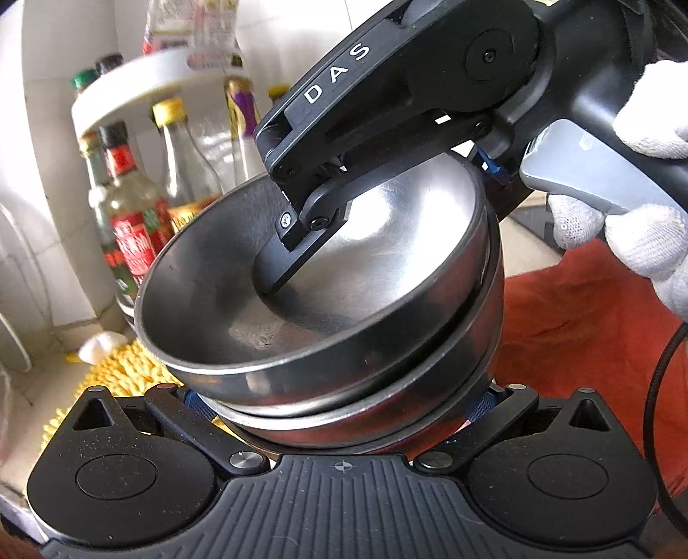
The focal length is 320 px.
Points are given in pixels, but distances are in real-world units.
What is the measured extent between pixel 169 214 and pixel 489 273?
0.351 m

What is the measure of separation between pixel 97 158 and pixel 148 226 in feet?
0.489

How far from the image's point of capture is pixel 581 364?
0.681 ft

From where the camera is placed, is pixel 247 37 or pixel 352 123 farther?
pixel 247 37

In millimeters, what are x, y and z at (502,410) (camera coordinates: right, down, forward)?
(43, 33, 78)

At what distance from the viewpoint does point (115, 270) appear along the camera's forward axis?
1.190 ft

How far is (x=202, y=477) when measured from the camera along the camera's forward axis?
0.051 metres

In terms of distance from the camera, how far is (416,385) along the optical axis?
0.250ft

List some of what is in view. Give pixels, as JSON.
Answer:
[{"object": "top steel bowl", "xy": [241, 309]}]

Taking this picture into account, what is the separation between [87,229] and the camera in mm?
384

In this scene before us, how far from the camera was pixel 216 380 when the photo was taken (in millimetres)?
72

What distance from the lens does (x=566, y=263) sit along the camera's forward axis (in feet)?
1.026

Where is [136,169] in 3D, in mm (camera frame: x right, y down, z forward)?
(-240, -137, 293)

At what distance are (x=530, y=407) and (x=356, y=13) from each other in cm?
63.4

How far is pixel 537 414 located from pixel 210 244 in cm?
15.8

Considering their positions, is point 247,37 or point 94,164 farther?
point 247,37

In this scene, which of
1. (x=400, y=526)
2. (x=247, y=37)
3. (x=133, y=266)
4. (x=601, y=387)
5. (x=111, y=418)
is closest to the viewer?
(x=400, y=526)

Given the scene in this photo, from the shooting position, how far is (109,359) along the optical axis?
312 millimetres
